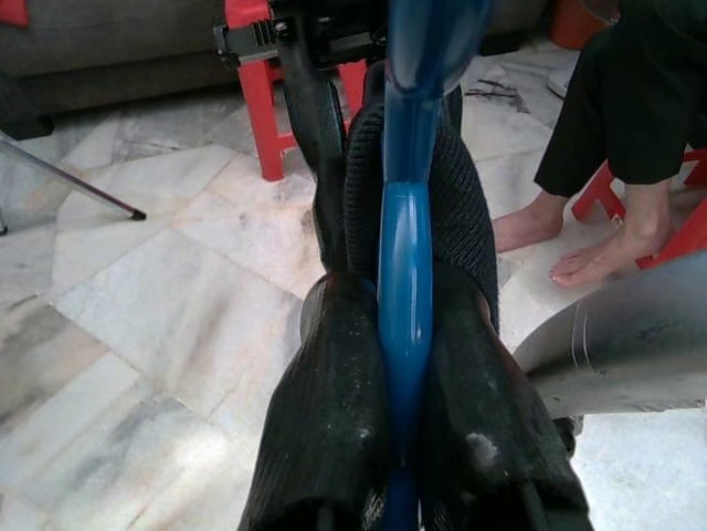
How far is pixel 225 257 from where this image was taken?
1.06 meters

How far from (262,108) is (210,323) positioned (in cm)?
52.0

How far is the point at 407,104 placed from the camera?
0.07 m

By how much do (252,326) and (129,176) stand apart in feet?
2.04

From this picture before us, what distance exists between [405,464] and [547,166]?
88.4 cm

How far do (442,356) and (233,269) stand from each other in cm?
102.2

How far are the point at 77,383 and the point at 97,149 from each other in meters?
0.74

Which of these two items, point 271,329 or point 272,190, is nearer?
point 271,329

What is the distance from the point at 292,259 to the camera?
1.06m

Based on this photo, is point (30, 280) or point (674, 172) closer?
point (674, 172)

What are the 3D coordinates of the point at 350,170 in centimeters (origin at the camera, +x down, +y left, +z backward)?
(-2.1, 0.1, -10.1)

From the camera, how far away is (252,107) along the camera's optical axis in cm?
107.0

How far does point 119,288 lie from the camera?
40.85 inches

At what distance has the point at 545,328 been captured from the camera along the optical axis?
39.5 cm

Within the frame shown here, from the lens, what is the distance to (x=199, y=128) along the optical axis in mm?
1319

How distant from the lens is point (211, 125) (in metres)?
1.32

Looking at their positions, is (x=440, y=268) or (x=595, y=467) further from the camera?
(x=595, y=467)

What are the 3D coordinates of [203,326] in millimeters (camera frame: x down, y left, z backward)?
(137, 329, -963)

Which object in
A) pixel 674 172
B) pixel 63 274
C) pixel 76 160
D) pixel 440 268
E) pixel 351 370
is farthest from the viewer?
pixel 76 160

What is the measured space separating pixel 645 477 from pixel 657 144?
56.2 cm

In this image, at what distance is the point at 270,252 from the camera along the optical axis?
107.1cm

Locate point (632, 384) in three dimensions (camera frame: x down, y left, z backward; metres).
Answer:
(0.087, -0.198, -0.317)

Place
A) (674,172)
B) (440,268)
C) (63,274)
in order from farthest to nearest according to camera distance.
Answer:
(63,274) > (674,172) > (440,268)
